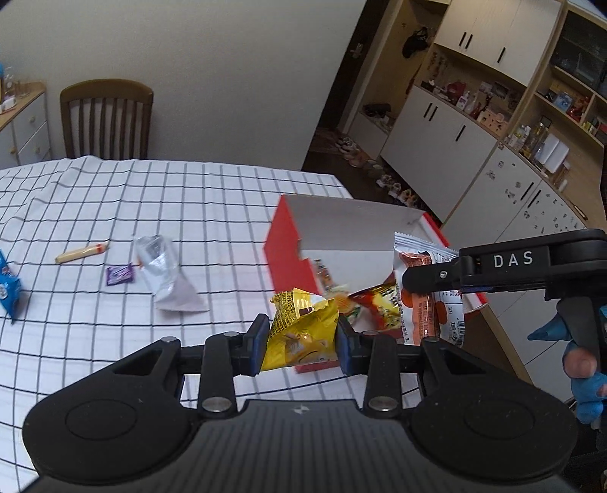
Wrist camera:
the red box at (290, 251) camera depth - 13.7 in
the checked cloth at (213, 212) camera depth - 18.9 in
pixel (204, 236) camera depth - 17.1 in
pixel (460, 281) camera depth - 5.3 in
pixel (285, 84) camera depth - 43.6 in
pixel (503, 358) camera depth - 58.4 in
